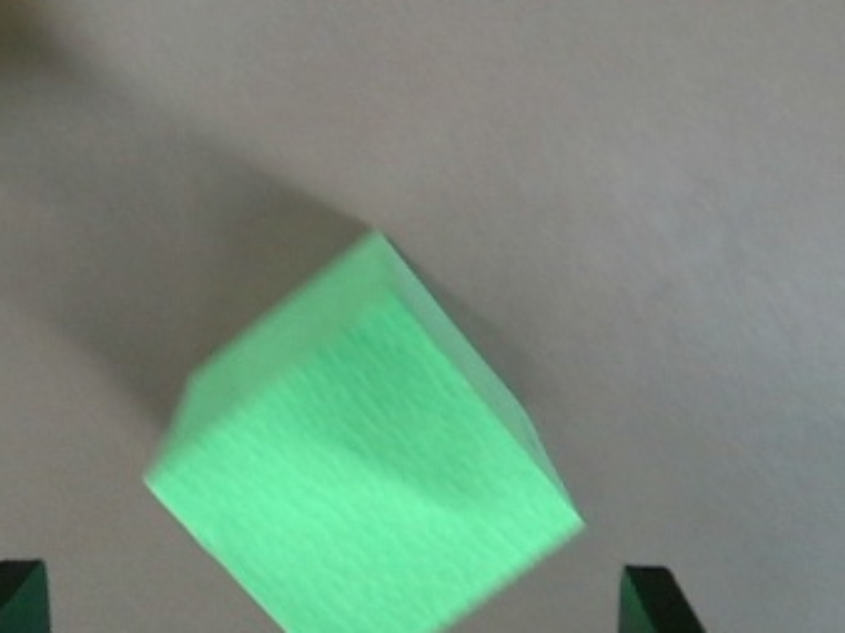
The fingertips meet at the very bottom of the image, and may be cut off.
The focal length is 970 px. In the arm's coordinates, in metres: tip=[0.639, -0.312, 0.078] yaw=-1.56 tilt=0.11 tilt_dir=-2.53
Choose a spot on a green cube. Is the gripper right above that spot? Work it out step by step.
Green cube: pixel (360, 494)
Where the gripper would land: (333, 559)
Offset right in the picture ≈ 0.005 m
Offset up in the picture ≈ 0.013 m
Picture right, in the arm's axes = (cos(yaw), sin(yaw)) = (cos(-1.56), sin(-1.56)) = (0.011, -1.000)
Picture up, in the arm's axes = (-sin(yaw), cos(yaw)) = (1.000, 0.011)
Move = offset right × picture right + offset up × picture up = 0.005 × (0.011, -1.000) + 0.013 × (1.000, 0.011) = (0.013, -0.005) m
Target = tip + move = (0.639, -0.312) + (0.013, -0.005) = (0.652, -0.317) m
Distance to move = √(0.013² + (-0.005)²) = 0.014 m
Lined up (within 0.02 m)? 0.014 < 0.02, so yes
